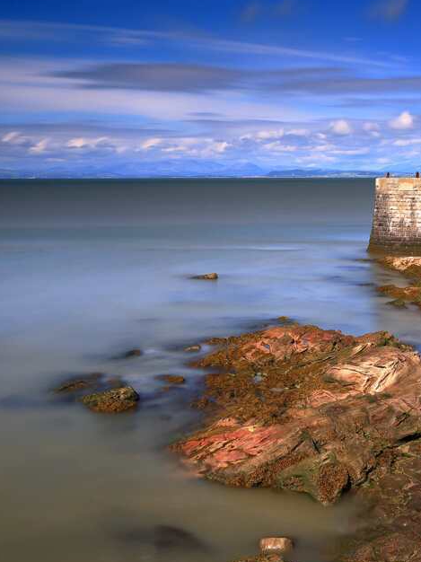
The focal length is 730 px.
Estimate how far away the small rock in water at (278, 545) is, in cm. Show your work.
Edges: (258, 545), (293, 546)
Actual size ≈ 40.9 cm
Apparent size = √((293 − 258)² + (546 − 545)²) = 35 px
Depth = focal length × actual size ÷ apparent size = 730 × 40.9 ÷ 35 = 853.1 cm
